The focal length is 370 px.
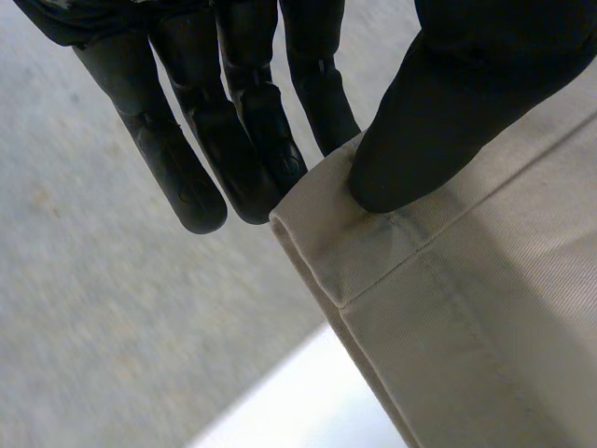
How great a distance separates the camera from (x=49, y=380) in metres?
0.487

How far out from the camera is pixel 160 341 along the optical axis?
527 mm

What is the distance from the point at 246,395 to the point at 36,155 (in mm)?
451

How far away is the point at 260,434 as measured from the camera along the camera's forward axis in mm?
447

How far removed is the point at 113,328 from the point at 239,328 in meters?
0.176

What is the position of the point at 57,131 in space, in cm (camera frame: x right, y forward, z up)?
(-32.8, 49.2, 13.0)

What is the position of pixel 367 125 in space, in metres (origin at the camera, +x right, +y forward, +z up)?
(0.116, 0.630, 0.175)

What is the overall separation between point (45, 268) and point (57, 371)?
0.141 metres

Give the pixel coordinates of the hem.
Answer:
[373, 271]

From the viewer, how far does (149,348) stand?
1.714 feet

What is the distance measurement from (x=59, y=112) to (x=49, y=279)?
0.227 meters

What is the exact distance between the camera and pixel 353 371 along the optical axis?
0.447 metres

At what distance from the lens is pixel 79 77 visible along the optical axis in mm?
500

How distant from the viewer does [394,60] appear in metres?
0.645

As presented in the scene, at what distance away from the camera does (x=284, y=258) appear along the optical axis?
582mm
